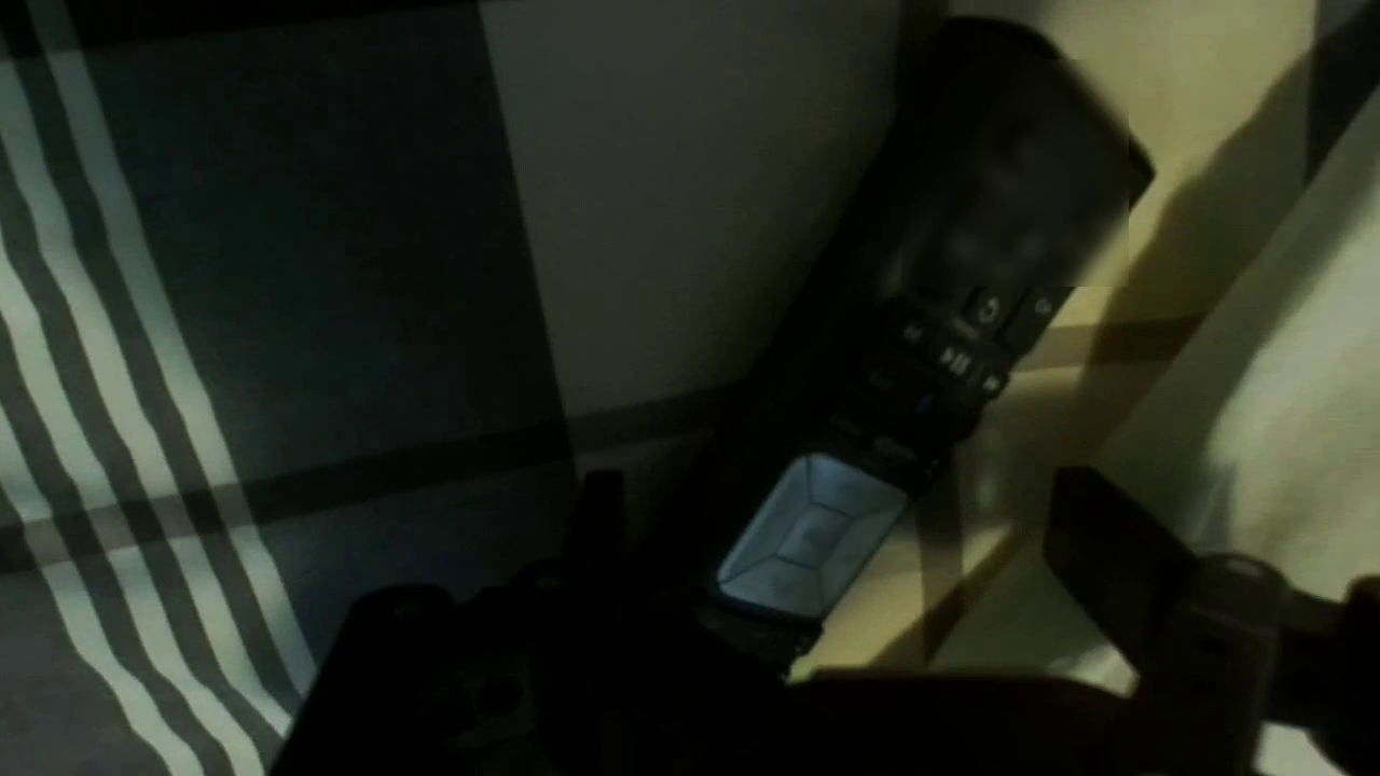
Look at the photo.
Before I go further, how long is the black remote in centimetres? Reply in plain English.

Measured along its longest side, the black remote is about 11.0cm.

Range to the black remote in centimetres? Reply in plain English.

The distance from the camera to the black remote is 13.0cm.

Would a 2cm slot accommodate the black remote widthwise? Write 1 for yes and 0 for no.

0

